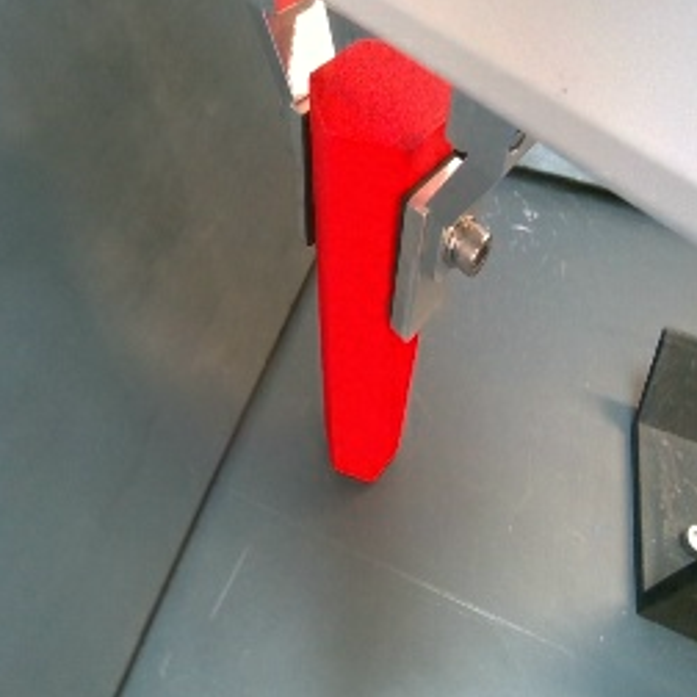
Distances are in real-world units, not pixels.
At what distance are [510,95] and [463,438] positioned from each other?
188 mm

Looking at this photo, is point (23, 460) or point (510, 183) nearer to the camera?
point (23, 460)

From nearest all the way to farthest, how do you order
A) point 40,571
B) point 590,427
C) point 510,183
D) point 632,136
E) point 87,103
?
point 632,136 < point 40,571 < point 87,103 < point 590,427 < point 510,183

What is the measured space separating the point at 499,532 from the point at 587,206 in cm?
21.4

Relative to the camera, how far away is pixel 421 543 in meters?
0.215

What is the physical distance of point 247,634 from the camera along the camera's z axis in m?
0.196

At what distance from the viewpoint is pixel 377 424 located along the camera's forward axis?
189 mm

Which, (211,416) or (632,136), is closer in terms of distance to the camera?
(632,136)

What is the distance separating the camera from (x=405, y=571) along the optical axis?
0.687ft

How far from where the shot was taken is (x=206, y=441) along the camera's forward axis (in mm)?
221

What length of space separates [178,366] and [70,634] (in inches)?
3.77

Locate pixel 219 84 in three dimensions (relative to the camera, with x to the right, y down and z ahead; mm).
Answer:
(-77, -119, 257)

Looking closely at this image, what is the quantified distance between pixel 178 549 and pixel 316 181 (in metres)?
0.150

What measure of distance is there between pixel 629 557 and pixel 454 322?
13.1 cm

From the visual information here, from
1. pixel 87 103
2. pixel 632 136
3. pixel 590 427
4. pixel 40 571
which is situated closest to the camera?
pixel 632 136

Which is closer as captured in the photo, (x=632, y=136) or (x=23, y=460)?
(x=632, y=136)

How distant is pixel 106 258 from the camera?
0.198 meters

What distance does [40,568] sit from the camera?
0.165m

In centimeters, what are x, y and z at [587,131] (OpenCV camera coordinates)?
(3.6, -2.5, 6.6)

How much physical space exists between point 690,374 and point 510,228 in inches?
5.20

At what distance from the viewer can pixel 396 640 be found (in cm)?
19.5

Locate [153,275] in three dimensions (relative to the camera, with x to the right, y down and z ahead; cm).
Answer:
(-9.7, -2.7, 21.3)

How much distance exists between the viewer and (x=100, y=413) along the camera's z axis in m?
0.188
